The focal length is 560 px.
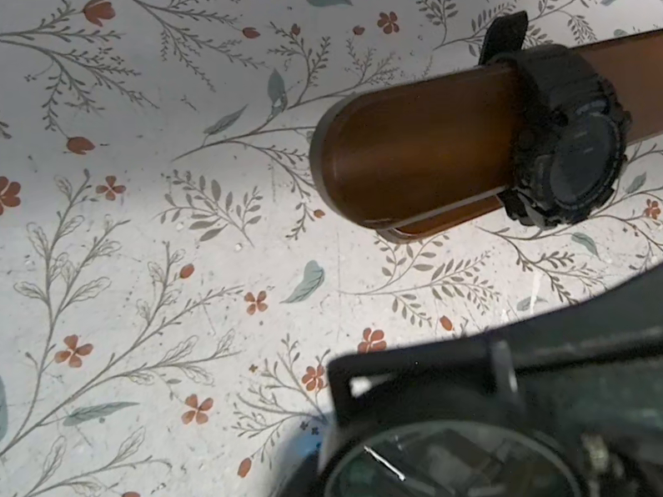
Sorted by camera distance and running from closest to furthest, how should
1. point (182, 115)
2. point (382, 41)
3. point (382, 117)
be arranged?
point (382, 117)
point (182, 115)
point (382, 41)

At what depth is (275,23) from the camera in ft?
1.154

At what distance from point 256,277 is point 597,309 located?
25.4cm

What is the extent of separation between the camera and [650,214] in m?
0.391

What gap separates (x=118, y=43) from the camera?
0.331 meters

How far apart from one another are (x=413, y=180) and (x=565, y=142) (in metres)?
0.058

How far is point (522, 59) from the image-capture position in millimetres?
197

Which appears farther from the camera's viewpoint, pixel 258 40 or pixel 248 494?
pixel 258 40

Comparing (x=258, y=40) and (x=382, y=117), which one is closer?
(x=382, y=117)

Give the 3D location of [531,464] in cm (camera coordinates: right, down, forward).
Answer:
(3.2, 3.1, 8.8)

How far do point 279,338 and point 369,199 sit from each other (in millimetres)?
152

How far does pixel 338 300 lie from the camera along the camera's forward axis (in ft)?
1.095

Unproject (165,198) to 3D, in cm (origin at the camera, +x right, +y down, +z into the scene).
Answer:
(-8.4, -2.8, 32.4)

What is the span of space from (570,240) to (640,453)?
31.9 centimetres

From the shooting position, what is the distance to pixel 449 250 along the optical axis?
13.87 inches

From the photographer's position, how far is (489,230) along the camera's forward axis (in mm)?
360

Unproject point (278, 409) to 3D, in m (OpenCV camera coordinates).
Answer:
(-0.023, 0.076, 0.318)

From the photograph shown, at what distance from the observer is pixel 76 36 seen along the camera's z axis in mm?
327

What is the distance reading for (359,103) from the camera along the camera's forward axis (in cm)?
18.5

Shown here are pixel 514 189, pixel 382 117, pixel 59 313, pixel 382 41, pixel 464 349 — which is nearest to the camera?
pixel 464 349

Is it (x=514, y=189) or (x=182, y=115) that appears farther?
(x=182, y=115)

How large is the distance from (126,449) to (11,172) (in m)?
0.136

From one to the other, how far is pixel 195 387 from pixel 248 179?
10.4 centimetres
